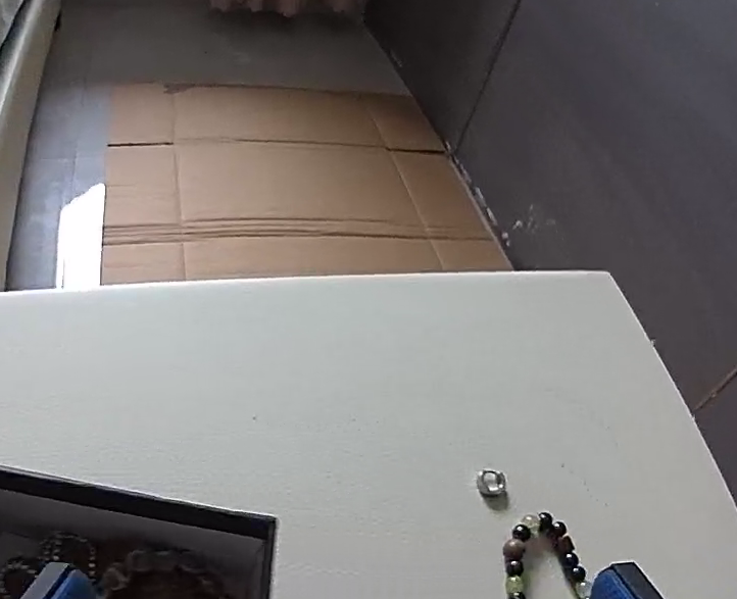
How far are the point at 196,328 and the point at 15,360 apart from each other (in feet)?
0.28

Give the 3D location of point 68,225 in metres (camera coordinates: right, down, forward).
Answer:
(-0.470, -0.130, 0.914)

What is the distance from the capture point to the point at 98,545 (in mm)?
180

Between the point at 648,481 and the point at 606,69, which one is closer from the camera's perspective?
the point at 648,481

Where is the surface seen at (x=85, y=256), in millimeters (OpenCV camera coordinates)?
(-423, -74, 878)

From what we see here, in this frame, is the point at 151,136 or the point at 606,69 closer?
the point at 606,69

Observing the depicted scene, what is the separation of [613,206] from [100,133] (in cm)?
90.4

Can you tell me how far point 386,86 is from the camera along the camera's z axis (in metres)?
1.46

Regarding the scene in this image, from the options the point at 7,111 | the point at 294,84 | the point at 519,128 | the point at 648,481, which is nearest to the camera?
the point at 648,481

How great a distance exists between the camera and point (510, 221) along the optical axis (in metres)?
1.10

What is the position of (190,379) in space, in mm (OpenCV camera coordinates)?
(-78, 34, 267)

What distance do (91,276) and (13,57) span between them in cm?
34.9

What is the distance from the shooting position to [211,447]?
0.811ft

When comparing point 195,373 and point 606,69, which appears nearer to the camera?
point 195,373

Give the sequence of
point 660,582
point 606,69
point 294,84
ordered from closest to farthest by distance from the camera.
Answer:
point 660,582
point 606,69
point 294,84

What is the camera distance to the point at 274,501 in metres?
0.24

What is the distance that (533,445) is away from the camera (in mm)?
288

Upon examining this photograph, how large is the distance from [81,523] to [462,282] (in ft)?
0.80

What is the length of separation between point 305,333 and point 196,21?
1461 millimetres

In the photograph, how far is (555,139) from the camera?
973 mm

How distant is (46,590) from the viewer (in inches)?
3.32

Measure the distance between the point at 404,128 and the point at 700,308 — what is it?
2.640ft

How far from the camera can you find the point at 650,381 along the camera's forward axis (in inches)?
13.29
